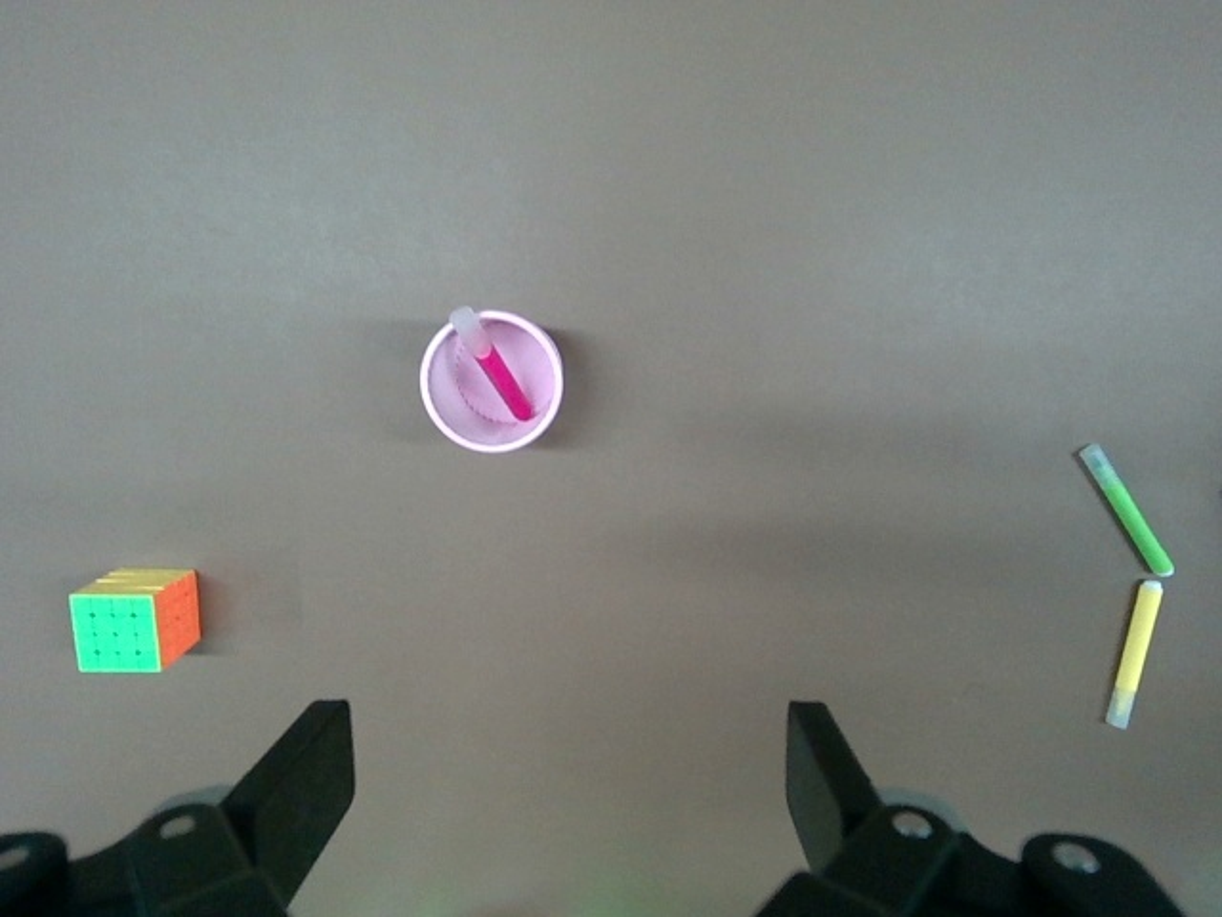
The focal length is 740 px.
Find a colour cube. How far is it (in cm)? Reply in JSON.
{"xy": [134, 621], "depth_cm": 53.1}
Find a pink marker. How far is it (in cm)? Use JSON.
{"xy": [503, 381], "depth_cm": 48.6}
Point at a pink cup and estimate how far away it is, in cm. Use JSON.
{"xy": [451, 405], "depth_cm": 52.1}
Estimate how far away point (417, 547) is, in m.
0.59
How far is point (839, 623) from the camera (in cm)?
61.7
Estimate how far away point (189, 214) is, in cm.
53.6
